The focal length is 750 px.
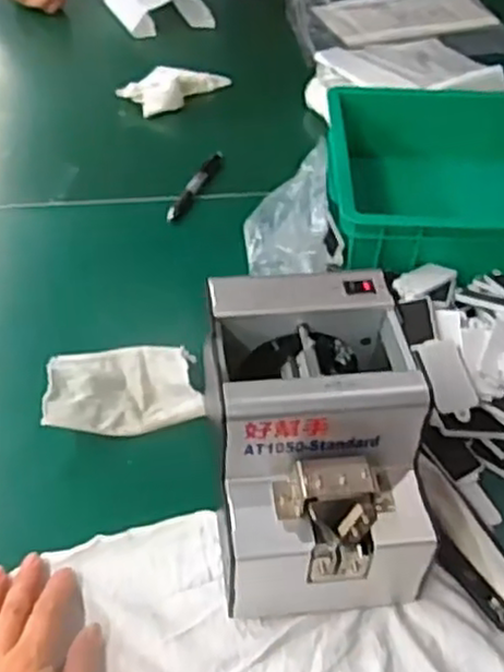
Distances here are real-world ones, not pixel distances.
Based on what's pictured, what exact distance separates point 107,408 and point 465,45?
31.29 inches

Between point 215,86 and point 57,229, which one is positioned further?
point 215,86

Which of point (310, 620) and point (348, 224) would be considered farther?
point (348, 224)

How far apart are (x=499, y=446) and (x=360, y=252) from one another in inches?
8.88

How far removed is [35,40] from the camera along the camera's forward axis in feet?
3.804

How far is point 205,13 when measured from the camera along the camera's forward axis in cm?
113.1

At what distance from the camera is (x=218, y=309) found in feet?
1.639

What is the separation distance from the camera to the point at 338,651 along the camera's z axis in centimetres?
47.5

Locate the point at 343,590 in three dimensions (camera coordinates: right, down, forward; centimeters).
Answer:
(5.9, 16.7, 49.5)

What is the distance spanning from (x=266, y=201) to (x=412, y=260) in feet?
0.511

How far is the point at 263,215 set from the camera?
750mm

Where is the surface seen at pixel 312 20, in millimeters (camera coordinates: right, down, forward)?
(90, -478, 1154)

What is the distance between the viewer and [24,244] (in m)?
0.885

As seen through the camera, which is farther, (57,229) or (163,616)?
(57,229)

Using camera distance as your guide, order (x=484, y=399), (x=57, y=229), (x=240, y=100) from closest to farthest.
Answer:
(x=484, y=399)
(x=57, y=229)
(x=240, y=100)

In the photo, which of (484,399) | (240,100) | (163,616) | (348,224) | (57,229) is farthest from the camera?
(240,100)

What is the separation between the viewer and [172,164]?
970 mm

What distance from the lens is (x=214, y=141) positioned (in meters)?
0.967

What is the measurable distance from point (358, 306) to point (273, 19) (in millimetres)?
766

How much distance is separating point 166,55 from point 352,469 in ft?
2.645

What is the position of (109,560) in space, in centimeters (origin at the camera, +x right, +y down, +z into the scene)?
(-9.9, 15.5, 51.7)

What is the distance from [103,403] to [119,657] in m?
0.200

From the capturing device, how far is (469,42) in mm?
1083
